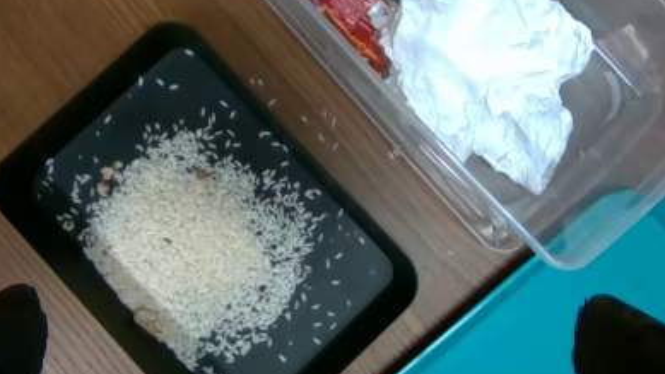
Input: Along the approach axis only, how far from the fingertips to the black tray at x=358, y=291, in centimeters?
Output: 25.4 cm
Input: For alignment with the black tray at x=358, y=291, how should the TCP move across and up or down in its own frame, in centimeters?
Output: right 3.4 cm, down 23.1 cm
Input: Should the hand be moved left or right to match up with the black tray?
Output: right
